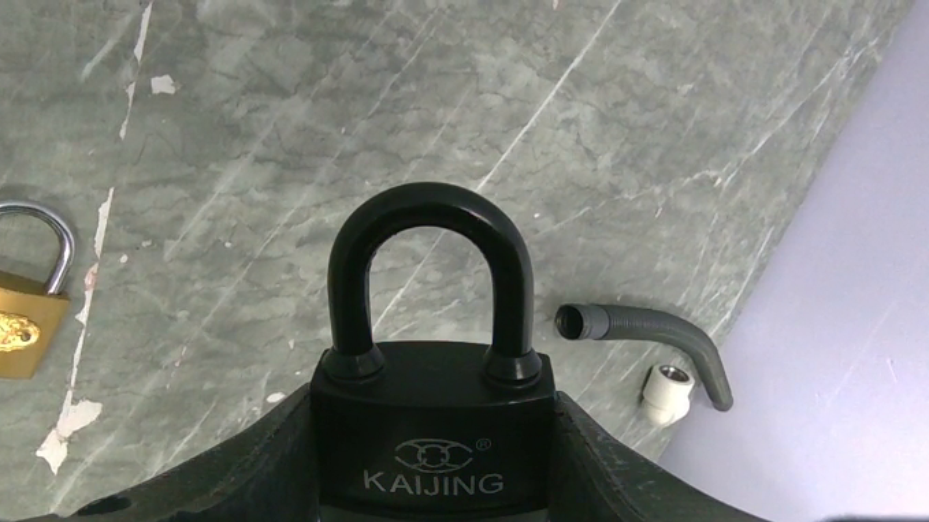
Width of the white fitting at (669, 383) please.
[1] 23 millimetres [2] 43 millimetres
[2] 43 millimetres
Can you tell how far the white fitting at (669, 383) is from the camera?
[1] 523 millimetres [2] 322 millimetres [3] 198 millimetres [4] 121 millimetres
[1] 523 millimetres
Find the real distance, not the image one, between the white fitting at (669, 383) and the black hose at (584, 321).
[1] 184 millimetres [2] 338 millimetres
[1] 184 millimetres
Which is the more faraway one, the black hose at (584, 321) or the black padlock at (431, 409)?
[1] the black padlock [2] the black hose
[2] the black hose
